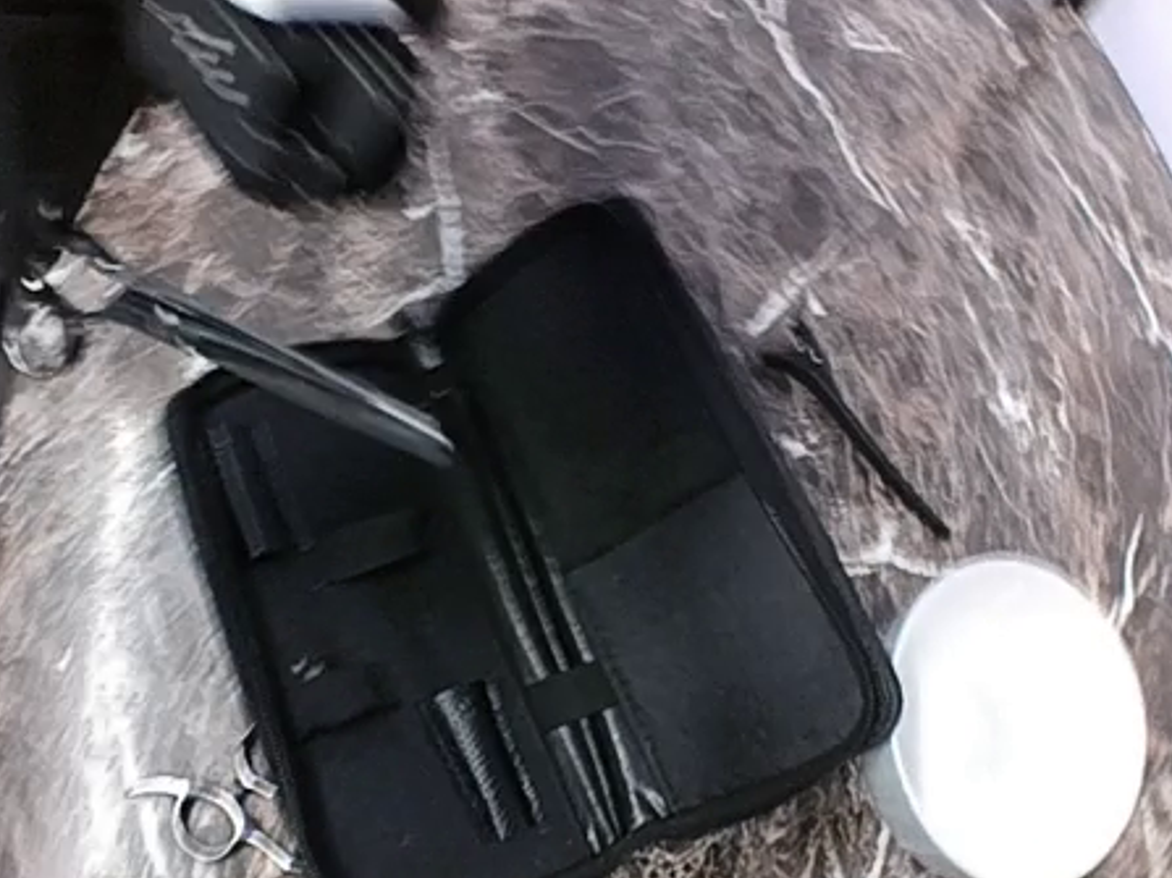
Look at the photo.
Could a hand that only just wraps around the white bowl near <1008, 777> manage to wrap around the black case near <554, 653>?
[A] yes [B] no
Answer: B
If the black case near <554, 653> were laid flat and centered on top of the white bowl near <1008, 777>, would it overhang the edges?
[A] yes [B] no
Answer: A
If you push the white bowl near <1008, 777> toward the centre of the photo, on which side of it are you, left or right?
[A] left [B] right
Answer: B
